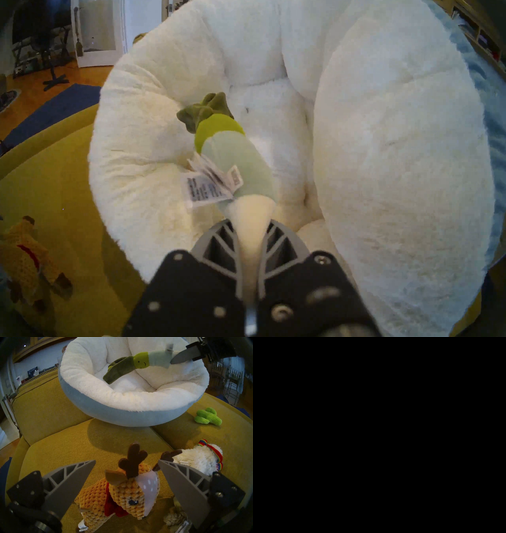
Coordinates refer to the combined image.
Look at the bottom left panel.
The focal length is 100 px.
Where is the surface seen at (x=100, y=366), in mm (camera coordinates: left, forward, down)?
(111, 377, -298)

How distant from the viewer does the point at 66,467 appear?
0.248 ft

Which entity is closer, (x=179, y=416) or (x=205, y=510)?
(x=205, y=510)

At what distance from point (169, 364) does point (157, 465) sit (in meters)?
0.250

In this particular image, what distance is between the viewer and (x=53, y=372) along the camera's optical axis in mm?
516

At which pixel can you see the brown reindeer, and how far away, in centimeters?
(123, 494), 10.0 centimeters

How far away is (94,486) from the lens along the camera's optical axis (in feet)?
0.480

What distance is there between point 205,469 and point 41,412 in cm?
66.4

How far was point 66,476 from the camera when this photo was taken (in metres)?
0.068

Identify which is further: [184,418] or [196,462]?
[184,418]

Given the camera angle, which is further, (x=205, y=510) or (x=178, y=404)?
(x=178, y=404)

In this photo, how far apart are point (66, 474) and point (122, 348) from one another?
47.1cm

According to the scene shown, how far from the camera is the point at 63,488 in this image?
0.200 ft

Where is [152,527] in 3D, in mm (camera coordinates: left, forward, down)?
(-45, 141, 163)

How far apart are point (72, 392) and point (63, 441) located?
20.3 centimetres

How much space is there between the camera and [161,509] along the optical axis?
16.4 centimetres

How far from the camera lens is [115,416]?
0.754 feet

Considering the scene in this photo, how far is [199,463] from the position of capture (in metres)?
0.203
